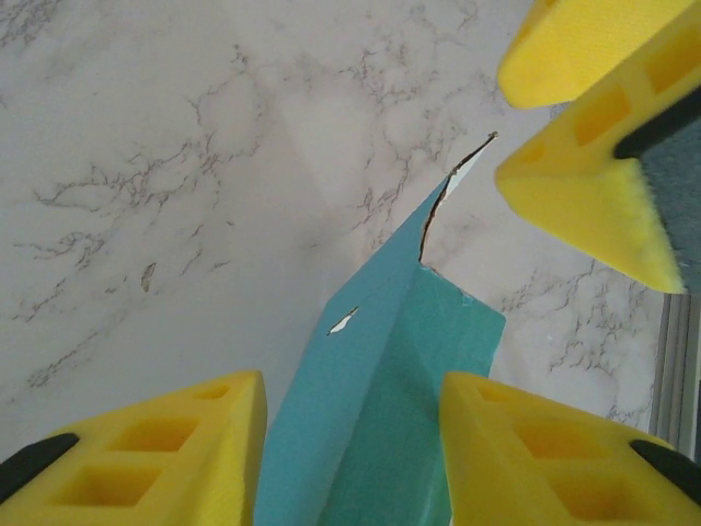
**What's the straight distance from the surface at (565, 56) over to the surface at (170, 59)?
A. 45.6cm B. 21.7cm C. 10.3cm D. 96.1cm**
B. 21.7cm

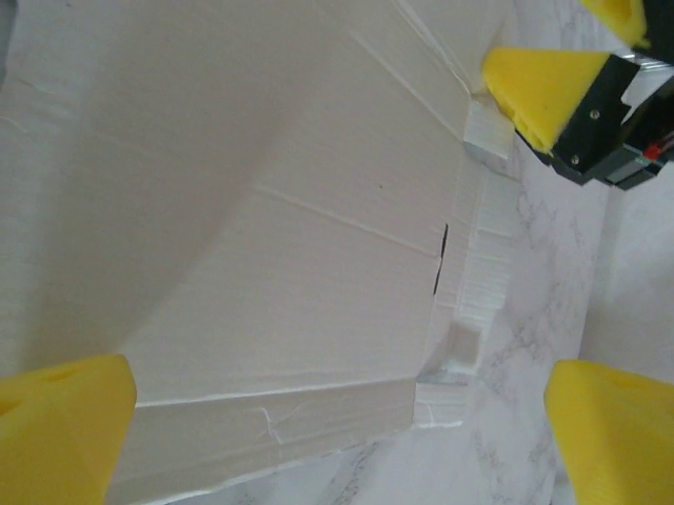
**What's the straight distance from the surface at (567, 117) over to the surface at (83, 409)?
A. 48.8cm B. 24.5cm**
B. 24.5cm

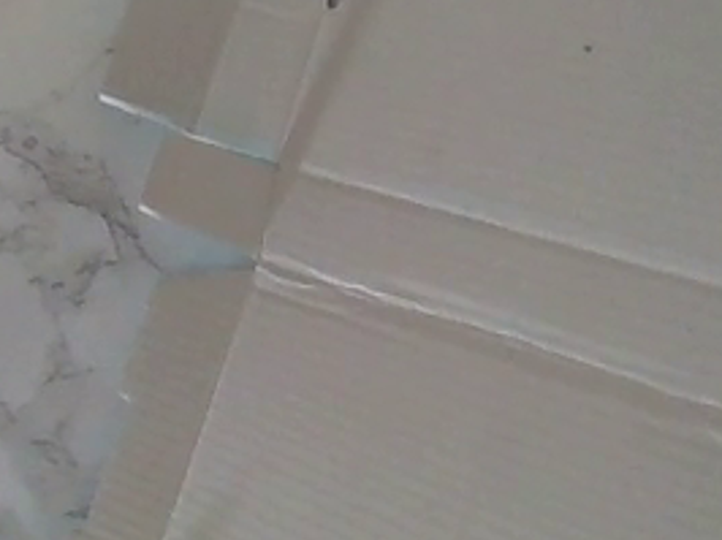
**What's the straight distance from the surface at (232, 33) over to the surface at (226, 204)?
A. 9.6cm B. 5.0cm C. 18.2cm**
B. 5.0cm

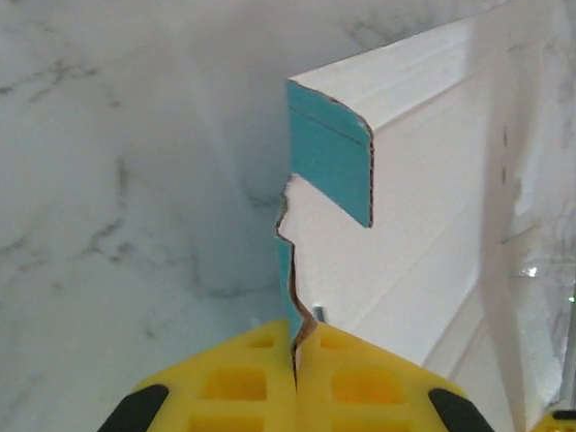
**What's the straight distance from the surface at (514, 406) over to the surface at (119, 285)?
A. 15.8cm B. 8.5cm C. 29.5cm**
C. 29.5cm

